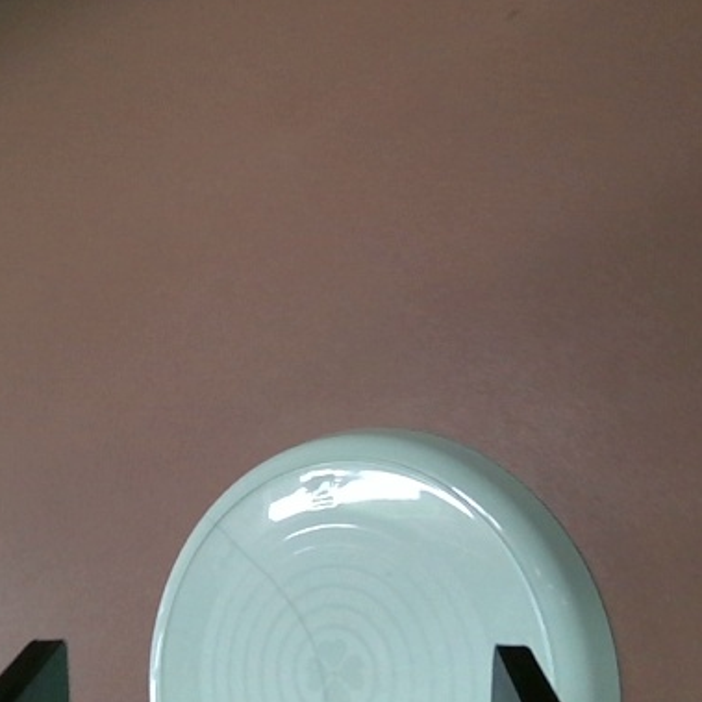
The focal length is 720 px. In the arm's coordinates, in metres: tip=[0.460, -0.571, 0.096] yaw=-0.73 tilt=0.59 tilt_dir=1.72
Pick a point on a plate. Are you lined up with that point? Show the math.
Plate: pixel (347, 588)
Spot straight below the gripper: (414, 636)
Error right in the picture ~ -0.023 m
Error up in the picture ~ 0.015 m
Picture right, in the arm's axes = (cos(yaw), sin(yaw)) = (cos(-0.73), sin(-0.73)) = (0.745, -0.667)
Picture up, in the arm's axes = (-sin(yaw), cos(yaw)) = (0.667, 0.745)
Move = error right * picture right + error up * picture up = -0.023 * (0.745, -0.667) + 0.015 * (0.667, 0.745) = (-0.007, 0.027) m
Target = tip + move = (0.460, -0.571) + (-0.007, 0.027) = (0.453, -0.544) m
Distance to move = sqrt((-0.007)**2 + 0.027**2) = 0.028 m
Lined up (within 0.02 m)? 0.028 >= 0.02, so no
